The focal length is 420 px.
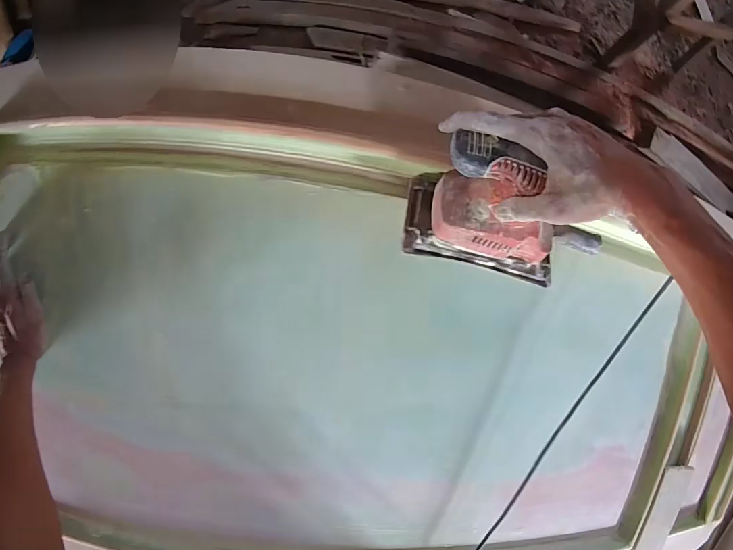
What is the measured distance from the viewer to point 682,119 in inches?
46.39

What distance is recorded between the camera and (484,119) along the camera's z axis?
333 millimetres

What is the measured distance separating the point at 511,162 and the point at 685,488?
0.704 metres

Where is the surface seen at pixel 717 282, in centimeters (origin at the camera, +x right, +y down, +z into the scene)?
(26.1, -0.6, 23.1)

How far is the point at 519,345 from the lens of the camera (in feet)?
1.646

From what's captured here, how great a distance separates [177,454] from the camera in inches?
17.23

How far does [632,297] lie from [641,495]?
377mm

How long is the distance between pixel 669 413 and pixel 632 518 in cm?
21.5

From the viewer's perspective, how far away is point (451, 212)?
1.329 ft

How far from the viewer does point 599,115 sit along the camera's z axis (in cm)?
118.8

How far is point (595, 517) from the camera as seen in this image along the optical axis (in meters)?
0.542

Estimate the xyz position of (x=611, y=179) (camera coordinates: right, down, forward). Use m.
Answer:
(0.192, -0.084, 0.288)

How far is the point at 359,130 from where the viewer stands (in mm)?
451

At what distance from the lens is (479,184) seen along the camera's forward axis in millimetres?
399

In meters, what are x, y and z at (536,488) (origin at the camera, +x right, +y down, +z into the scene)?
(0.240, 0.308, 0.506)
